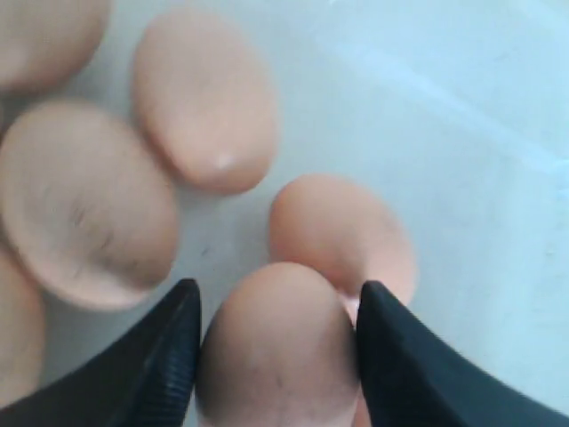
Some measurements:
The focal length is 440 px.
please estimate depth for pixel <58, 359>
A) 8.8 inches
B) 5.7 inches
B) 5.7 inches
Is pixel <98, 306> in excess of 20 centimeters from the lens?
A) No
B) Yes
A) No
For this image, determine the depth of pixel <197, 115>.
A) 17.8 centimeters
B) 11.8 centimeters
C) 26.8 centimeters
B) 11.8 centimeters
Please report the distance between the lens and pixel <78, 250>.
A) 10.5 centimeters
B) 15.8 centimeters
A) 10.5 centimeters
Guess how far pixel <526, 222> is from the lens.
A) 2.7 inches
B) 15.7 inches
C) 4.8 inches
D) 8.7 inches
D) 8.7 inches
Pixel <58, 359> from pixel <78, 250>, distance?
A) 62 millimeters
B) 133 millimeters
A) 62 millimeters
